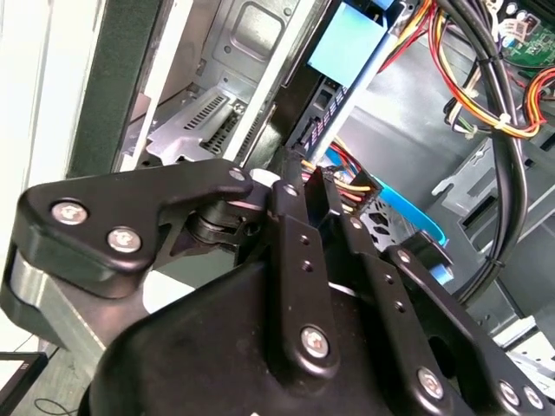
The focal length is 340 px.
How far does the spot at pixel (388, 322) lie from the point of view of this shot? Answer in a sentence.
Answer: Along the camera's viewing axis, the spot at pixel (388, 322) is 8 cm out.
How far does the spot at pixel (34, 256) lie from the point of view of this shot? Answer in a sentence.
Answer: Along the camera's viewing axis, the spot at pixel (34, 256) is 7 cm out.
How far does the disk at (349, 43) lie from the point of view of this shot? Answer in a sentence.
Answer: Along the camera's viewing axis, the disk at (349, 43) is 14 cm out.
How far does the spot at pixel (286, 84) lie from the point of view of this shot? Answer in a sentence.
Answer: Along the camera's viewing axis, the spot at pixel (286, 84) is 15 cm out.
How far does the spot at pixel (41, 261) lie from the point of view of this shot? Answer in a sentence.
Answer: Along the camera's viewing axis, the spot at pixel (41, 261) is 7 cm out.
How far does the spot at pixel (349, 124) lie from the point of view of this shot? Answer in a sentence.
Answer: Along the camera's viewing axis, the spot at pixel (349, 124) is 31 cm out.
